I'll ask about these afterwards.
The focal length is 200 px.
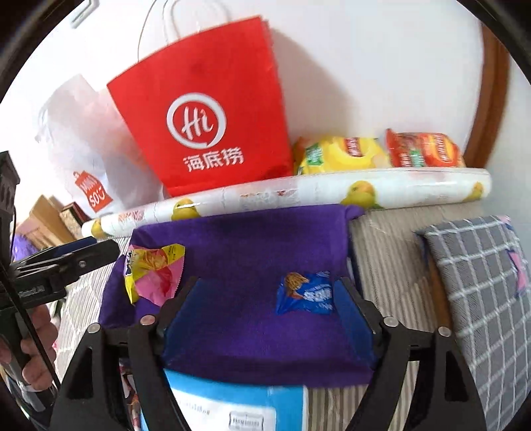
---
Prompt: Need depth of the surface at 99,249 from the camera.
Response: Around 114 millimeters

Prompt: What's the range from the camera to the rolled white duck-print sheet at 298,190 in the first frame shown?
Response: Around 256 millimeters

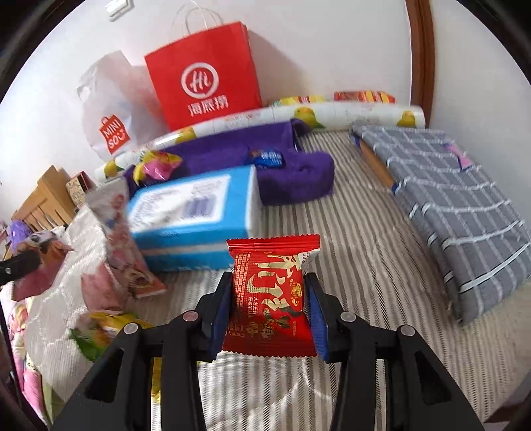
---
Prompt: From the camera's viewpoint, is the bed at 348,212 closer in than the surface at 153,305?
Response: No

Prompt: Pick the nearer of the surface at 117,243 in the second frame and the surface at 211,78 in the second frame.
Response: The surface at 117,243 in the second frame

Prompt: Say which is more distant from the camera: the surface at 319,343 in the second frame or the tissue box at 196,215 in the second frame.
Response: The tissue box at 196,215 in the second frame

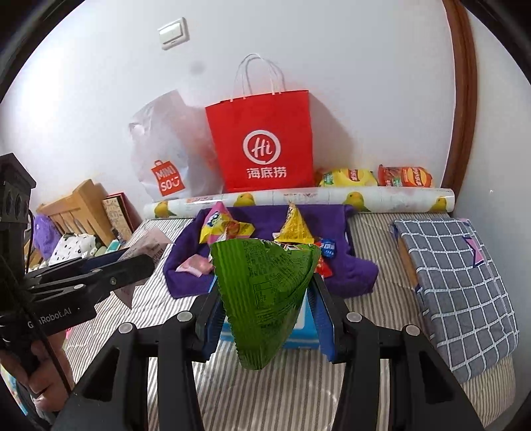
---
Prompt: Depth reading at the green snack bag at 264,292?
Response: Around 80 millimeters

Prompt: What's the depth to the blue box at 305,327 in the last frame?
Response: Around 210 millimeters

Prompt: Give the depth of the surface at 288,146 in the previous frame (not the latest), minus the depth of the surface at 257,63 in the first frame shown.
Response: 146 millimeters

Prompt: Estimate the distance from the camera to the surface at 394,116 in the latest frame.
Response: Around 416 millimeters

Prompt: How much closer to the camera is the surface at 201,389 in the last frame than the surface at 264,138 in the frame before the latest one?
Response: 160 millimeters

